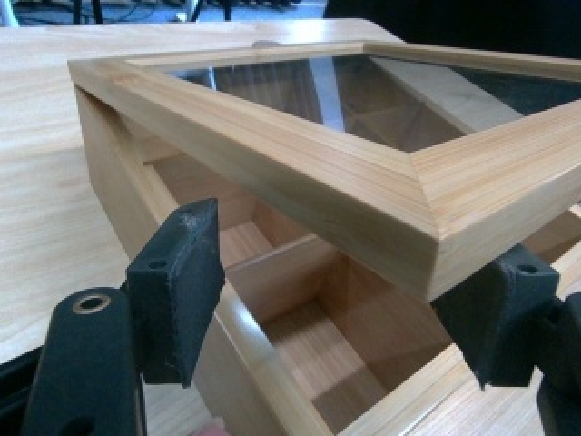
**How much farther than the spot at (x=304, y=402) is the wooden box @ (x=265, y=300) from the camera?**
By about 0.070m.

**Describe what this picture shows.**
A black two-fingered gripper is at a light wooden box with compartments, whose clear-windowed lid is partly open, on a wood-grain table.

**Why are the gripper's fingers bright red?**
They aren't red; they're black.

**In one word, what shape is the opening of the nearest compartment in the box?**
Rectangular

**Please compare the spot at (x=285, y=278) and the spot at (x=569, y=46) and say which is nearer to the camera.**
The spot at (x=285, y=278), by the look of it.

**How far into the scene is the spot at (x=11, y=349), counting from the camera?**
Its depth is about 0.182m.

